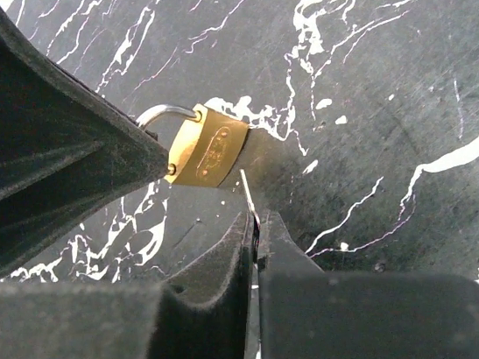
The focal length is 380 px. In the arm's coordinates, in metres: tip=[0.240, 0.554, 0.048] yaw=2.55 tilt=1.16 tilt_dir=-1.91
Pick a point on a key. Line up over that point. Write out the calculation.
Key: pixel (248, 193)
Going straight down, the gripper lands at: (287, 223)
Offset right in the image ≈ -0.021 m
Offset up in the image ≈ 0.016 m
Image right, in the arm's axes = (cos(yaw), sin(yaw)) = (cos(2.55), sin(2.55)) = (-0.830, 0.558)
Image up, in the arm's axes = (-sin(yaw), cos(yaw)) = (-0.558, -0.830)
Move = offset right × image right + offset up × image up = -0.021 × (-0.830, 0.558) + 0.016 × (-0.558, -0.830) = (0.009, -0.025) m
Target = tip + move = (0.240, 0.554) + (0.009, -0.025) = (0.249, 0.529) m
Distance to move = √(0.009² + (-0.025)²) = 0.027 m
Lined up before the move (within 0.02 m)? 0.027 ≥ 0.02, so no
